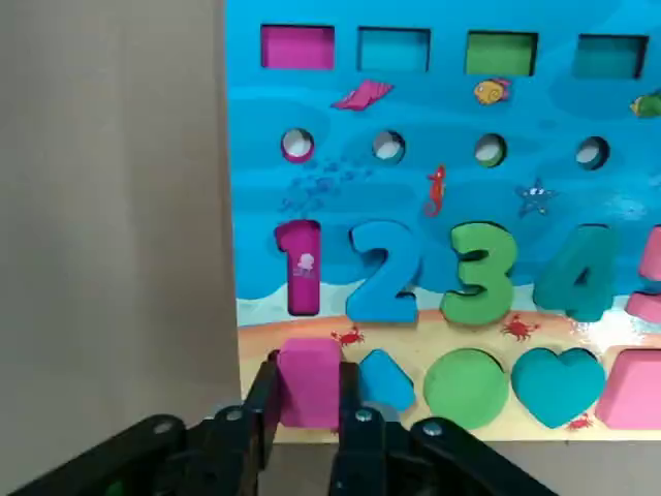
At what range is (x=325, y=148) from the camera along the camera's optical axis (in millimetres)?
153

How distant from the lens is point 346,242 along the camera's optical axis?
16.1 cm

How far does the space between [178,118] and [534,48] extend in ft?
0.45

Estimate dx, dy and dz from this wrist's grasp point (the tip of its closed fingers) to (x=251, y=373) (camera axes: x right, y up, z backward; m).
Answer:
(-0.027, -0.001, -0.017)

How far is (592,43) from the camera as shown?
0.15 metres

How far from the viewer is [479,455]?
91 mm

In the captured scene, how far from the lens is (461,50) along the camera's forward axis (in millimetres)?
146

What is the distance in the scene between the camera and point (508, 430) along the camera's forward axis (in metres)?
0.18

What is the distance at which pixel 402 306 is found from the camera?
0.16 m

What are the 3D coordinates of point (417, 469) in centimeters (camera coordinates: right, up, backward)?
(2.1, -5.3, -9.8)

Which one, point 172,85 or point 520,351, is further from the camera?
point 520,351

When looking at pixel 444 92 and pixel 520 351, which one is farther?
pixel 520 351

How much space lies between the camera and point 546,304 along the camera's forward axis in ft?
0.55

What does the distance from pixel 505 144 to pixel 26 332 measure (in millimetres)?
212

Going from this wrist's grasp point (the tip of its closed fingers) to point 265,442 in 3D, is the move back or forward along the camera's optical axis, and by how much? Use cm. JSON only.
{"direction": "back", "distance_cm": 3.5}

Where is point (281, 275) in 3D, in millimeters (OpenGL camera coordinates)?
(-21, -9, -163)

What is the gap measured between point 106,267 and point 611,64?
8.39 inches

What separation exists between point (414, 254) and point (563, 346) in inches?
3.23

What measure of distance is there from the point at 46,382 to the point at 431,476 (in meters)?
0.17

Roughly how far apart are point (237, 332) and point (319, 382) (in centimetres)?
4.4

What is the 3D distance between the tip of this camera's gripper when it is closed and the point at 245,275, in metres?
0.05

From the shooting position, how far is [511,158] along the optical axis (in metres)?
0.16

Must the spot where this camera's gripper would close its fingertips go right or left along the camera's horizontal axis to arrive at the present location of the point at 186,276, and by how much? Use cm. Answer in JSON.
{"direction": "left", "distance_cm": 5.2}

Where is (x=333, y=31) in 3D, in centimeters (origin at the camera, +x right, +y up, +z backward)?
(0.0, 8.1, -14.5)
